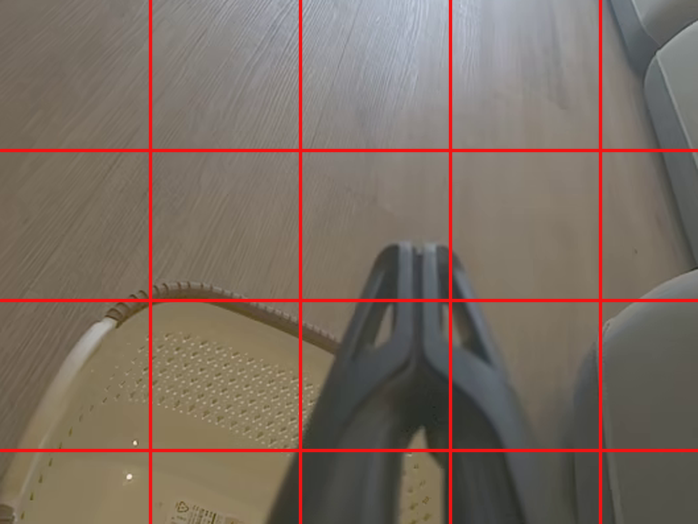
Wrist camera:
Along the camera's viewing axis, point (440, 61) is 113 cm out.
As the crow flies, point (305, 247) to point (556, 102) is 82 cm.
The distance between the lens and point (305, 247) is 74 cm.
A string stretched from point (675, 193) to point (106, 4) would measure 116 cm.
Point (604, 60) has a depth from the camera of 163 cm.
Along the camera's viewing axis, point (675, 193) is 134 cm out.
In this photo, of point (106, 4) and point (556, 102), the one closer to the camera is point (106, 4).
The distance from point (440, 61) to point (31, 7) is 66 cm.
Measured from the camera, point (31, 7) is 71 cm away.
